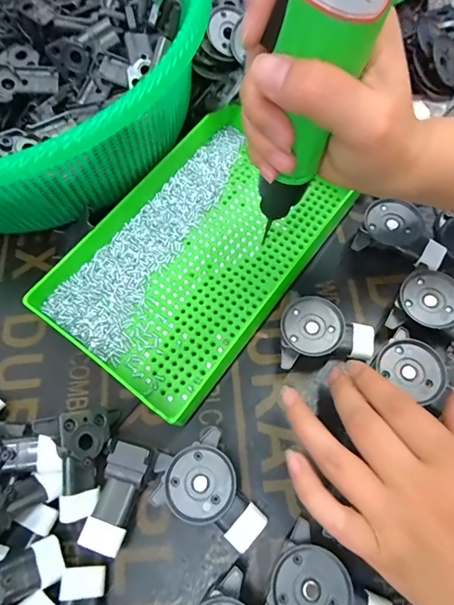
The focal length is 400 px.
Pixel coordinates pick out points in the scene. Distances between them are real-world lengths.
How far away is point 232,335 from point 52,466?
147 millimetres

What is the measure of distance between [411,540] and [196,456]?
12.3cm

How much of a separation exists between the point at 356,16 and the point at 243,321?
0.198 metres

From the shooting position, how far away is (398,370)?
0.262m

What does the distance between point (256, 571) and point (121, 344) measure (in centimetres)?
17.3

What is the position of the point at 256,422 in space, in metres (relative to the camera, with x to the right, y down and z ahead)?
(0.020, 0.084, 0.281)

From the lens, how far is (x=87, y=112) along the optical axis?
31.5 centimetres

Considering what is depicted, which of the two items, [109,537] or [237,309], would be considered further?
[237,309]

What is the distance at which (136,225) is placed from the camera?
33.5 cm

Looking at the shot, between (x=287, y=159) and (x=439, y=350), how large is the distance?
18.6 cm

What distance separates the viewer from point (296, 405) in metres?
0.230

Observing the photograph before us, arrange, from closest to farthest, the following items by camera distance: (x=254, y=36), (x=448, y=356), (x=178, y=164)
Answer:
(x=254, y=36)
(x=448, y=356)
(x=178, y=164)

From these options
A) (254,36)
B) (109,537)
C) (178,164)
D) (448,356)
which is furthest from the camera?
(178,164)

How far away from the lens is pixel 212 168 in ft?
1.162

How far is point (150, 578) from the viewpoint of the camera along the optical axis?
0.250 metres

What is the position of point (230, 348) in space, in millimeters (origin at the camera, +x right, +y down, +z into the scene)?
(3, 33, 292)

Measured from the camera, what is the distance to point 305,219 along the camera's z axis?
332 mm

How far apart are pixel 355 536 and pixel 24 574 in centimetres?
18.9

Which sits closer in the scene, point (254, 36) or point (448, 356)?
point (254, 36)

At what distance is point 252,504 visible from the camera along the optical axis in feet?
0.824

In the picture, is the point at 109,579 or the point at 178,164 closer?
the point at 109,579

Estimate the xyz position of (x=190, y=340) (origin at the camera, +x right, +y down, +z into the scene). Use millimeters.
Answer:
(-27, 28, 298)

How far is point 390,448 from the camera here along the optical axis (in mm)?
202
